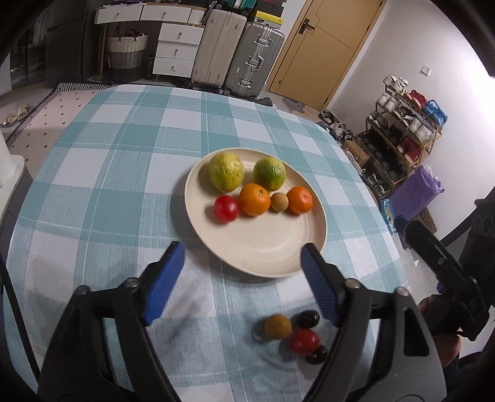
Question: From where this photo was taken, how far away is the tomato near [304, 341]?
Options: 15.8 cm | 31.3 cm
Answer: 15.8 cm

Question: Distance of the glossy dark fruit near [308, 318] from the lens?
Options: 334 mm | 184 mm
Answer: 184 mm

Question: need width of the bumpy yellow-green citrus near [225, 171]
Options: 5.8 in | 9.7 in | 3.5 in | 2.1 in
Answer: 2.1 in

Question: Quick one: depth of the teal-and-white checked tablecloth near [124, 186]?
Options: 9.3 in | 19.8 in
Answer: 9.3 in

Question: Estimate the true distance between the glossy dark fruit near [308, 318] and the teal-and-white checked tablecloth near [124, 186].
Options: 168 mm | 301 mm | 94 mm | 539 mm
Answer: 301 mm

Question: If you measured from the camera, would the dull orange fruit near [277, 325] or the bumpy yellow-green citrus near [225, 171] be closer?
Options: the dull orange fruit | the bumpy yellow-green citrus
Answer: the dull orange fruit

